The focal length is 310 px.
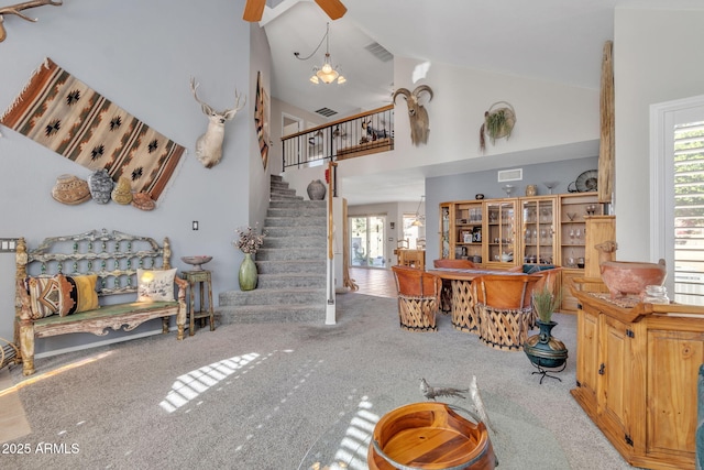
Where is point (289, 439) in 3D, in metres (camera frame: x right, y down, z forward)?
(-0.36, 1.19, 1.83)

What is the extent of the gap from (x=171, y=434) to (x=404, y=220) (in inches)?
415

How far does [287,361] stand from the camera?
2.99 m

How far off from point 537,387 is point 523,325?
100 cm

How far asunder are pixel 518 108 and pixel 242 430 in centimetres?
518

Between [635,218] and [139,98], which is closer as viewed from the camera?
[635,218]

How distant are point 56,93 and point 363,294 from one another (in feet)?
17.9

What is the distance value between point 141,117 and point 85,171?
898 millimetres

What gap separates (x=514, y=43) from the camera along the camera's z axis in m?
3.79

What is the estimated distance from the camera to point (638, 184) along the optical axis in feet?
7.94

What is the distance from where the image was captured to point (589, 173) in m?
5.11

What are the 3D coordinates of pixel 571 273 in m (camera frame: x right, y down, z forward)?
(3.59, 0.63, 5.15)

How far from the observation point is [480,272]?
4.27m

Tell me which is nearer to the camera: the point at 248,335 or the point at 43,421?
the point at 43,421

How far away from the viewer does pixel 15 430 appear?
1945mm

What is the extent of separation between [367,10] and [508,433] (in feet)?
16.7

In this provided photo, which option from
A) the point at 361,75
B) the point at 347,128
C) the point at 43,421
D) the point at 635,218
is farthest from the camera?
the point at 347,128

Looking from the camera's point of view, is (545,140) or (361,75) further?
(361,75)

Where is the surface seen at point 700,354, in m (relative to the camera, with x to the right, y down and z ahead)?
(1.66, 0.57, 1.50)

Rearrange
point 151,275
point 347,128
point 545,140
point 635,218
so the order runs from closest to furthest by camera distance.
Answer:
point 635,218 < point 151,275 < point 545,140 < point 347,128

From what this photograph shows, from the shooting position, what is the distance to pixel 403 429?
1148 millimetres

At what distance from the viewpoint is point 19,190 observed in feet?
10.1

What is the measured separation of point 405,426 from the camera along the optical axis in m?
1.16
